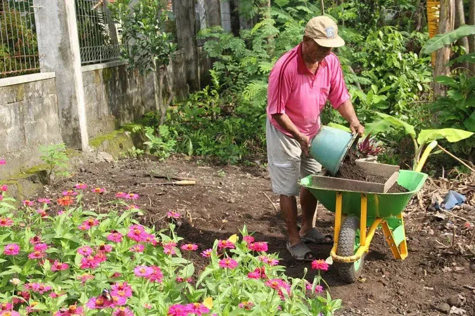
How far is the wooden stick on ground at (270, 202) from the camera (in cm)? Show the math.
Opposite edges: (263, 191), (278, 211)
Real span ~ 26.2 cm
Apparent span = sqrt((278 - 263)**2 + (211 - 191)**2) = 25 px
Focal length ~ 610 px
Depth = focal length * real span / apparent span = 610 * 26.2 / 25 = 639.3 cm
